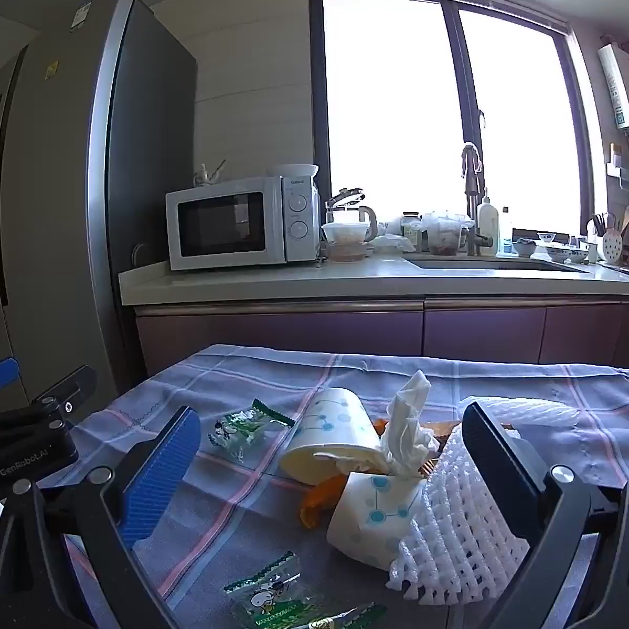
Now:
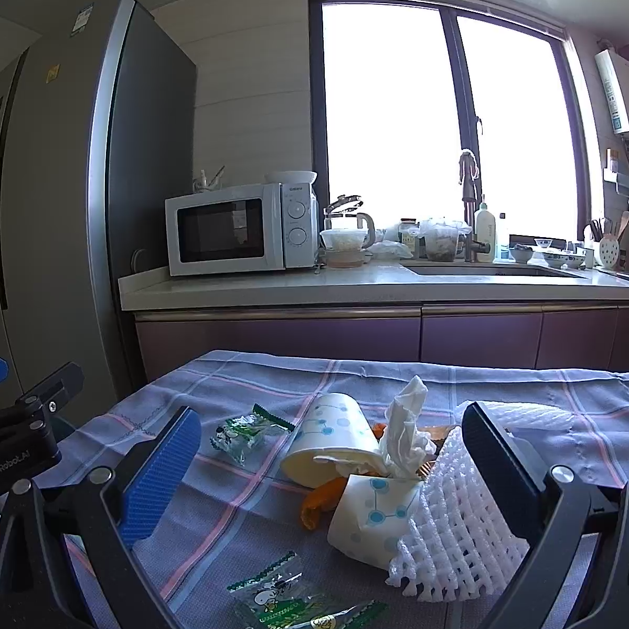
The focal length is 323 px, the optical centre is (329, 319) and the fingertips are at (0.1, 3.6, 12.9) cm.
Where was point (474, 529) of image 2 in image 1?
[478, 530]
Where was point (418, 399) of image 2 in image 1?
[421, 394]
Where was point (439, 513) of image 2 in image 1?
[442, 514]
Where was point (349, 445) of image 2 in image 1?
[350, 441]
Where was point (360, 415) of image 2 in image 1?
[361, 411]
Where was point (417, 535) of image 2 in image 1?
[419, 536]
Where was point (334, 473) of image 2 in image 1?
[334, 471]
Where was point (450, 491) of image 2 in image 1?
[454, 491]
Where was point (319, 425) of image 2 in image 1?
[320, 421]
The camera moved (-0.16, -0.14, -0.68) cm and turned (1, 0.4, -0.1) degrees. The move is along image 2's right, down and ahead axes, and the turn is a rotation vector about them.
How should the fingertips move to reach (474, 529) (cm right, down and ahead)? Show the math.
Same point in image 1: (478, 530)
Lens distortion: too large to triangulate
Estimated depth ≈ 11.8 cm
Right of the camera ≈ 6.9 cm
Down from the camera ≈ 10.0 cm
From the fingertips = (right, down, depth) - fingertips = (6.9, 10.0, 11.8) - (0.1, 3.6, 12.9) = (6.8, 6.4, -1.1) cm
If I closed now, would that point be between the fingertips? no
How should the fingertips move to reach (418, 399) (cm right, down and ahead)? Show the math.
Same point in image 1: (421, 394)
Lens distortion: small
Without the rotation = (421, 394) rotated by (-1, -0.4, 0.1) degrees = (419, 400)
Parallax in x = 419 - 418 = 1 px, too small to triangulate
Estimated depth ≈ 20.4 cm
Right of the camera ≈ 5.9 cm
Down from the camera ≈ 5.3 cm
From the fingertips = (right, down, depth) - fingertips = (5.9, 5.3, 20.4) - (0.1, 3.6, 12.9) = (5.8, 1.7, 7.5) cm
If I closed now, would that point be between the fingertips? no
